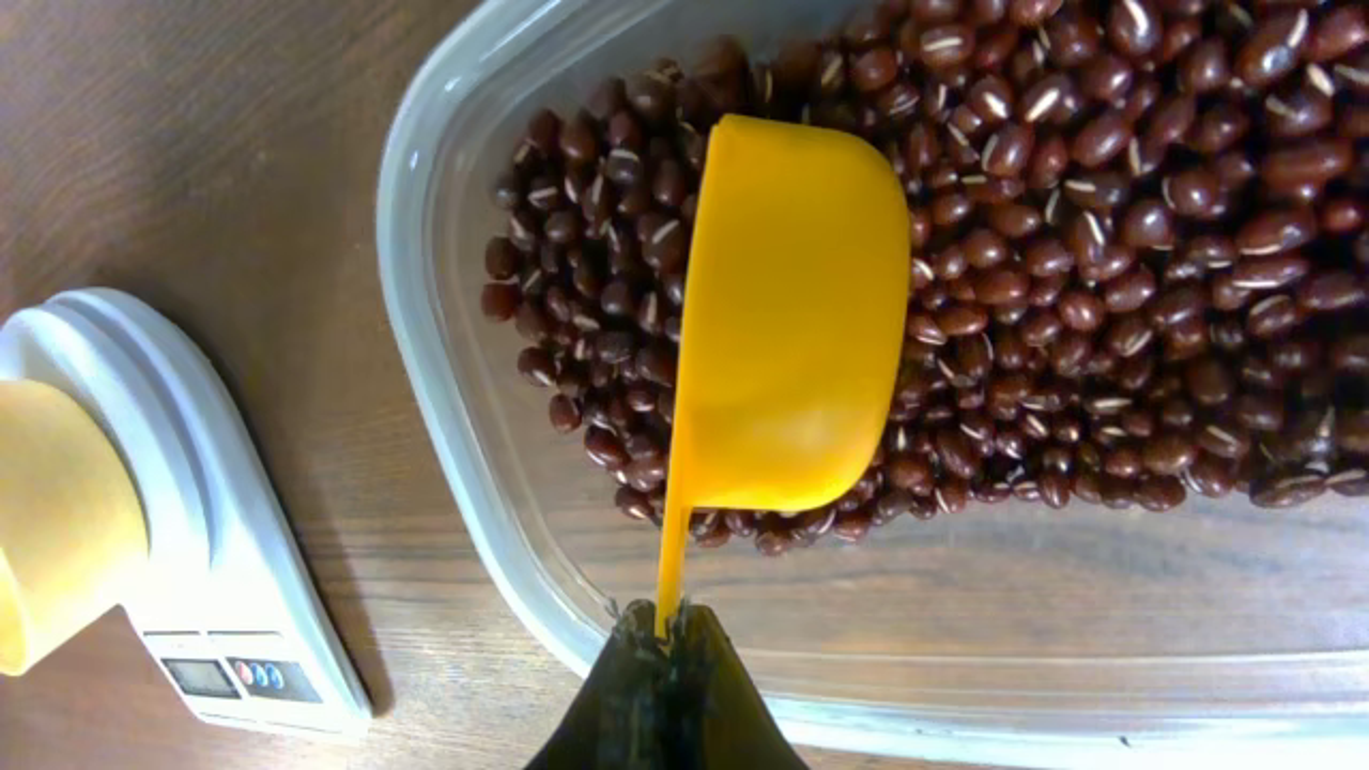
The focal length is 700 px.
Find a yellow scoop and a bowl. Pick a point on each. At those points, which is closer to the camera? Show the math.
Yellow scoop: at (792, 345), depth ≈ 9.6 cm
Bowl: at (54, 514), depth ≈ 24.5 cm
Compare the depths: 9.6 < 24.5
Answer: yellow scoop
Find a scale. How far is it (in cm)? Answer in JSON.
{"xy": [195, 559], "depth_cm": 28.2}
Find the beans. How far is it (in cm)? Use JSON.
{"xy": [1113, 257], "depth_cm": 10.2}
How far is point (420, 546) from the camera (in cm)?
26.1
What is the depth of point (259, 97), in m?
0.235
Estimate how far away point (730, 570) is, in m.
0.195
